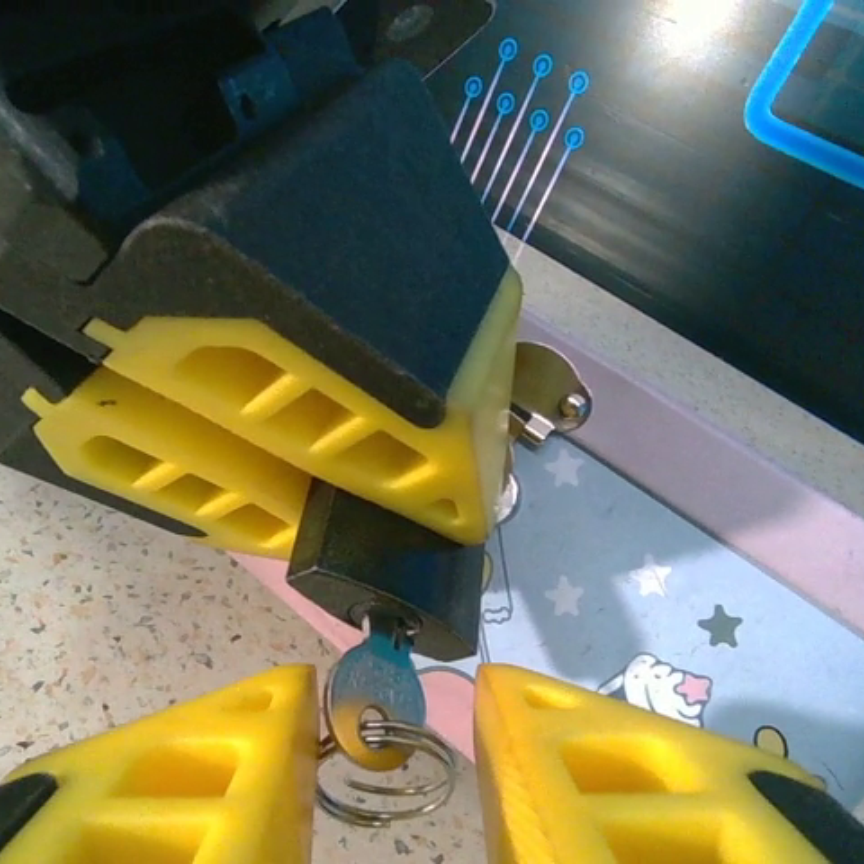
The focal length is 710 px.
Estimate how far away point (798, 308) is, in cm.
53.8
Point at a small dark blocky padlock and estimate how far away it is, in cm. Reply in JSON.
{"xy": [387, 567], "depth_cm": 9.9}
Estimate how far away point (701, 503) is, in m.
0.120
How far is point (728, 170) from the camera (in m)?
0.540
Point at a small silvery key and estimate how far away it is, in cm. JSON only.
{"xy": [377, 681], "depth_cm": 9.6}
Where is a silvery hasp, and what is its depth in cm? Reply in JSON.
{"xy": [546, 405], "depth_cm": 13.2}
